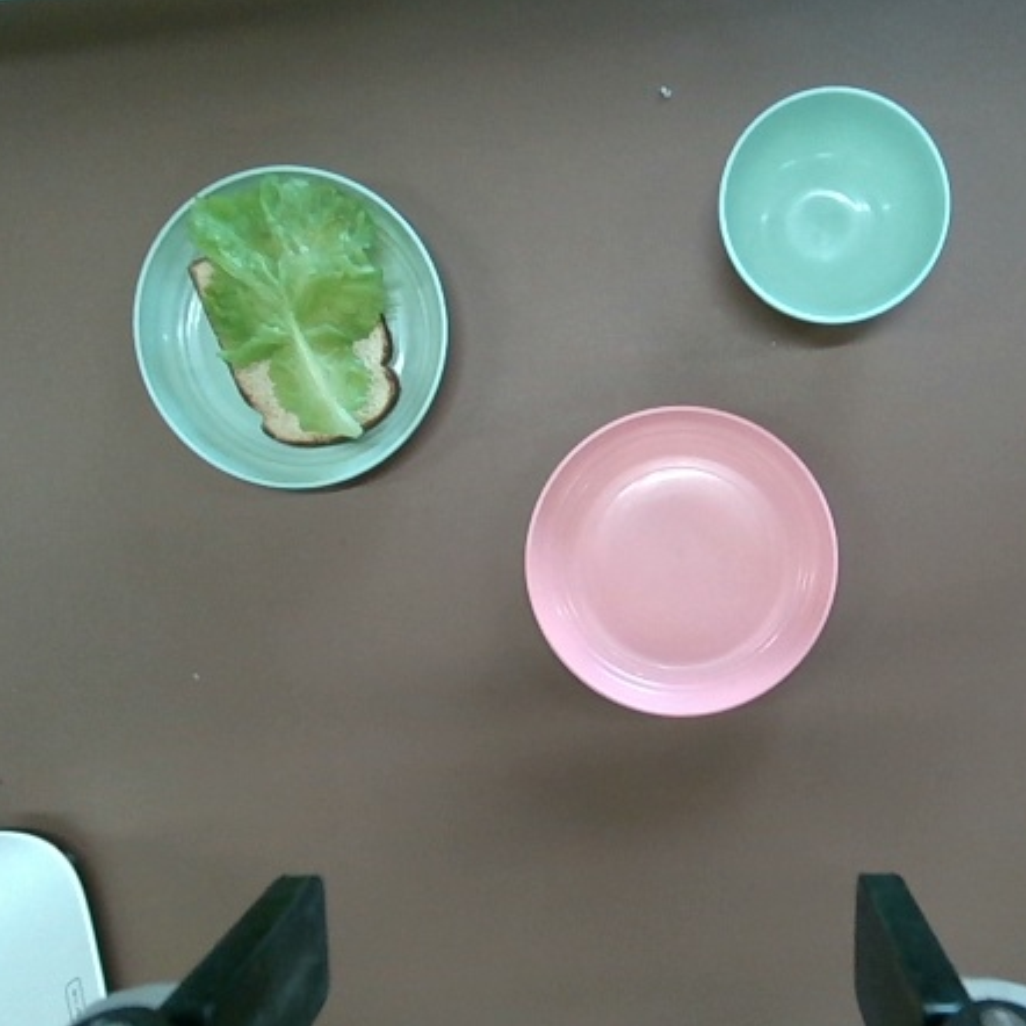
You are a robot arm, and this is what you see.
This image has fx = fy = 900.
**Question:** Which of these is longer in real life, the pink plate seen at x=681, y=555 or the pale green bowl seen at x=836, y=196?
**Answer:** the pink plate

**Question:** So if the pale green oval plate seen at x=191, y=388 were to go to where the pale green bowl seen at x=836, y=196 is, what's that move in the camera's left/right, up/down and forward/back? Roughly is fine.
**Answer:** 41 cm to the right; 12 cm up; 2 cm back

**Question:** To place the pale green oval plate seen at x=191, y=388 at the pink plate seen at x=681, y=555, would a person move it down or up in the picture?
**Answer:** down

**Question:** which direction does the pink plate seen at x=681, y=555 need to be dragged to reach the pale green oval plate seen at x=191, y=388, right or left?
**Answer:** left

